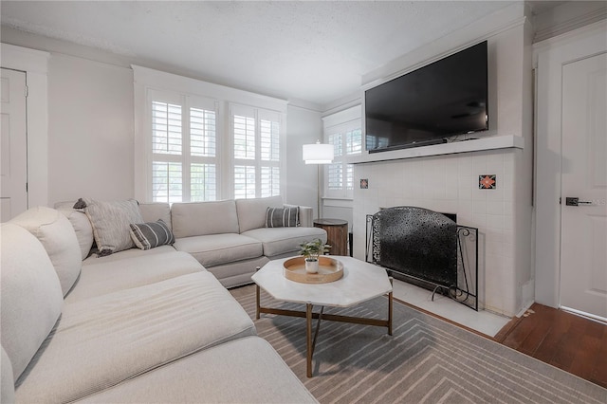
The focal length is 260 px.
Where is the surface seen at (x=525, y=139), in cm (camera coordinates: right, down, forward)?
(185, -52, 214)

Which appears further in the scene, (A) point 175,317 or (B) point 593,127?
(B) point 593,127

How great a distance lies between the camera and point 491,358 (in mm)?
1523

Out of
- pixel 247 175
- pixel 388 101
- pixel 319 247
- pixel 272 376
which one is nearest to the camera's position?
pixel 272 376

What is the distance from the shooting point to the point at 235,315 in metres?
1.15

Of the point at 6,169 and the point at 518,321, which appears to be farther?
the point at 6,169

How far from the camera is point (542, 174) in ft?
7.14

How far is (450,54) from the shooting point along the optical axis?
96.3 inches

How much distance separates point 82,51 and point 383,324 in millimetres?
3822

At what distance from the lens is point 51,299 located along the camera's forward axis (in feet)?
3.19

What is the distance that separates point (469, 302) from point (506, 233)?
675 millimetres

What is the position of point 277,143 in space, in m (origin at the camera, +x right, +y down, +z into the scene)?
(-0.41, -0.92, 4.03)

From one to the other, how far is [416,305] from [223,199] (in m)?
2.66

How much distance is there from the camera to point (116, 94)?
285 cm

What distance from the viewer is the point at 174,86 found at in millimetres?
3135

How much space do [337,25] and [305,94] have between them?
70.8 inches

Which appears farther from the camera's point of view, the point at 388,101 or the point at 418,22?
the point at 388,101

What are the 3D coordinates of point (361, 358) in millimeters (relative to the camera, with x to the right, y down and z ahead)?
(343, 917, 1507)

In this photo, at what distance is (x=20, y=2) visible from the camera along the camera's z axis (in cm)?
204

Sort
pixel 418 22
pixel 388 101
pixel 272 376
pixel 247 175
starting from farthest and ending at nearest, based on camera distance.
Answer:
1. pixel 247 175
2. pixel 388 101
3. pixel 418 22
4. pixel 272 376

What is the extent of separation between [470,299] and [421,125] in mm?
1672

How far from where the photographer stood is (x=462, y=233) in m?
2.29

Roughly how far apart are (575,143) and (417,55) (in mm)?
1589
